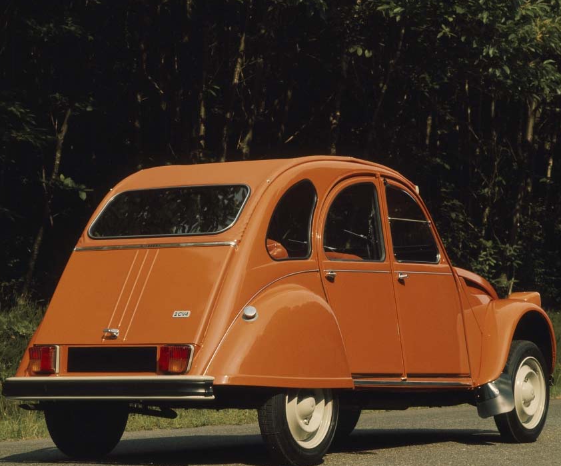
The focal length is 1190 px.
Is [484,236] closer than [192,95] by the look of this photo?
No

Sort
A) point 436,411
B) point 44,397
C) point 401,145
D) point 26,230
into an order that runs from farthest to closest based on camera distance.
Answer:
point 401,145 → point 26,230 → point 436,411 → point 44,397

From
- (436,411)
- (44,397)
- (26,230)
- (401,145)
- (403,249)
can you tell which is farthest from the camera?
(401,145)

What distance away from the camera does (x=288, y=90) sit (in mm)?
21264

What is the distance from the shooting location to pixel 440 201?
25.3 metres

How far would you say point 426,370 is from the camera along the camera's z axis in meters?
9.31

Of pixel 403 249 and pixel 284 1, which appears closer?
pixel 403 249

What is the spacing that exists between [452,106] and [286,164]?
1764cm

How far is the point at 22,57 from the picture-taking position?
766 inches

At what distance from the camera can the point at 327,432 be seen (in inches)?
325

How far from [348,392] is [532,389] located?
2.35 metres

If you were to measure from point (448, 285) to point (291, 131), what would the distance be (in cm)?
1286

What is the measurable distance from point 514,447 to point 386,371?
1500mm

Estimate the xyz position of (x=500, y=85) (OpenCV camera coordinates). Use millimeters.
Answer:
(3436, -2298, 18528)

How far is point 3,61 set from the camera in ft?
63.5

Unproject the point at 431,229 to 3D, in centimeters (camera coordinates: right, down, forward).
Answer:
(127, -3, 995)

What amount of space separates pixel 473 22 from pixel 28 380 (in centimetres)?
1169

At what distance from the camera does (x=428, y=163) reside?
951 inches

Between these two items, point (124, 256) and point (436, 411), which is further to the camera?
point (436, 411)

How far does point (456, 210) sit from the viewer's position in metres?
25.3

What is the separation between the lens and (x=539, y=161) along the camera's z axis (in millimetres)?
29213

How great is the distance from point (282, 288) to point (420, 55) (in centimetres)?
1281

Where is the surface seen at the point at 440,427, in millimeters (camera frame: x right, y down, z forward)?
(1613, 1959, 11982)
